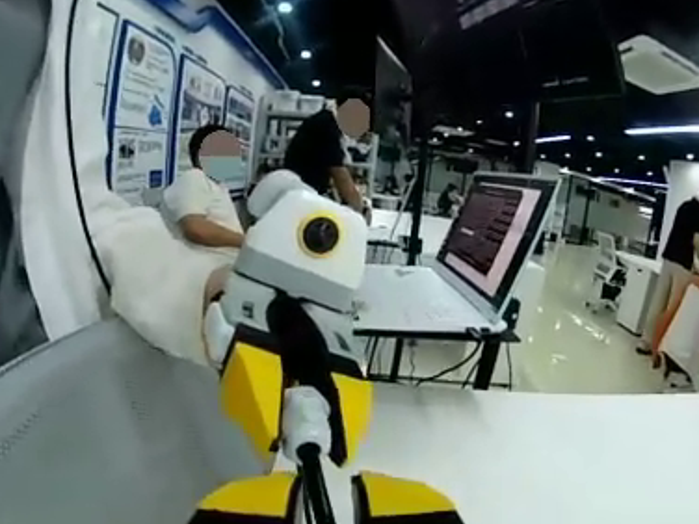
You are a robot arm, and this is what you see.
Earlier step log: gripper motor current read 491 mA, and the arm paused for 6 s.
**Find the distance between the spot at pixel [106, 372] and the camera. In m, please. Answer in a sentence.**
The spot at pixel [106, 372] sits about 0.250 m away.

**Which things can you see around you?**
I can see a laptop, a table, wall posters, shelves, an office chair, ceiling lights and people.

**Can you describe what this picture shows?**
It shows a modern indoor office or lab with a white and yellow robotic device in front, an open laptop on a table, and several people in the background.

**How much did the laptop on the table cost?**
I can't tell its price from the photo.

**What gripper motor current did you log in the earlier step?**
491 mA

**From the camera, how far is the point at [307, 422]? In m, please. Tell me briefly.**
About 0.142 m.

